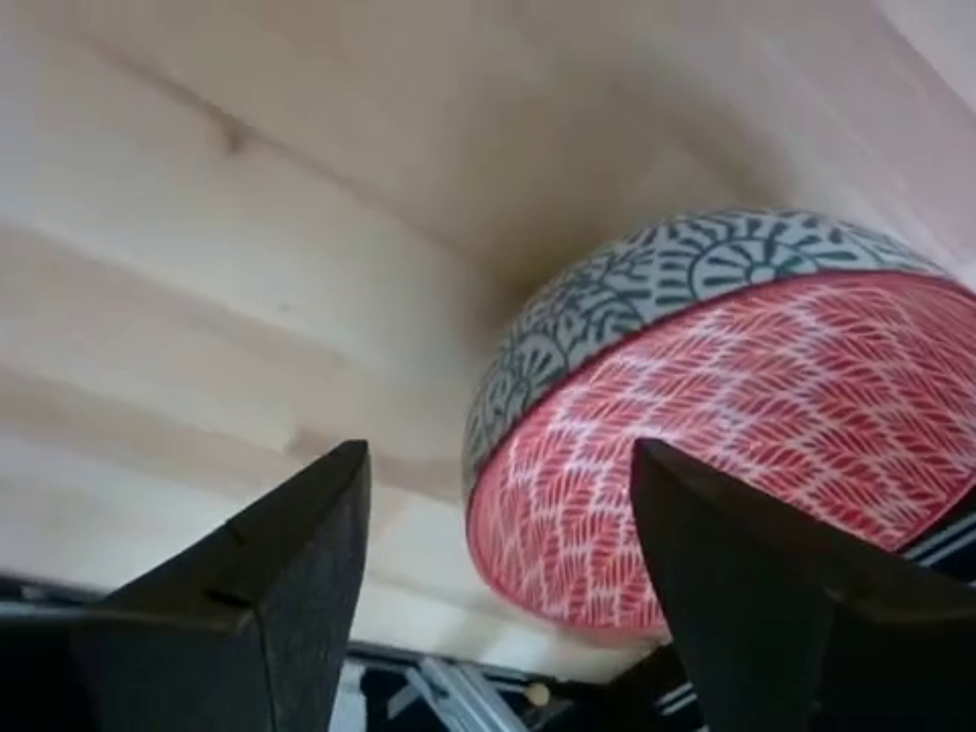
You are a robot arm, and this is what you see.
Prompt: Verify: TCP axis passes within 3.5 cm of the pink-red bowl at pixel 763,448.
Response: no

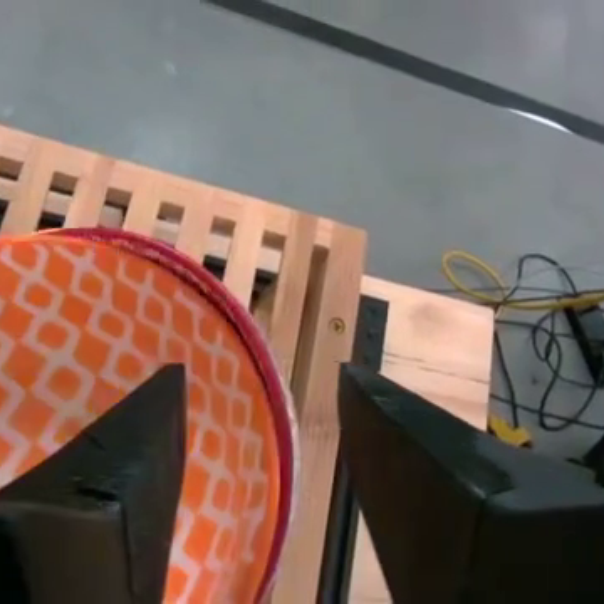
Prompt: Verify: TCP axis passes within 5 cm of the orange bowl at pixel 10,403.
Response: no

